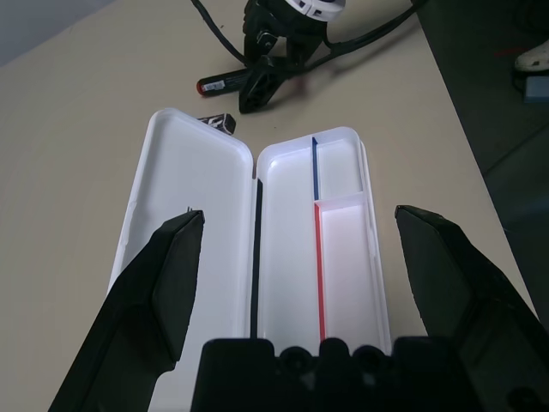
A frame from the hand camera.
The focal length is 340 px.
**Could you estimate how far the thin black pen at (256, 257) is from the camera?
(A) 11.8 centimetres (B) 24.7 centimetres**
(B)

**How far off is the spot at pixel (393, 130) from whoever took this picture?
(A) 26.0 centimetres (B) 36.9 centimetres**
(A)

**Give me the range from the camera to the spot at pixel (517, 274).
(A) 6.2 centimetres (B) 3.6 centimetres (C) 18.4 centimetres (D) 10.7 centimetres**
(C)

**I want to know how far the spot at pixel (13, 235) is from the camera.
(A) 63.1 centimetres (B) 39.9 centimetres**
(B)

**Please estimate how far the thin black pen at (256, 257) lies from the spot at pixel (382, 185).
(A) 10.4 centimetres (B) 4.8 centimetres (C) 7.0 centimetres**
(A)

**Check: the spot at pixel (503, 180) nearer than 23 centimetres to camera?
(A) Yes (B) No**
(B)

